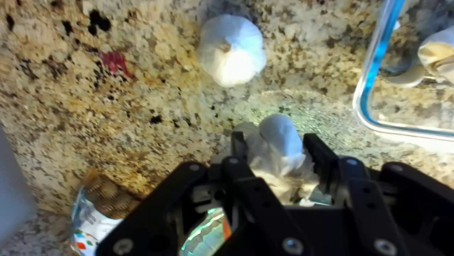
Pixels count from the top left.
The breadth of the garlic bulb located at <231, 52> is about 5.9 centimeters.
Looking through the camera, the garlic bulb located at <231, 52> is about 20.6 centimeters away.
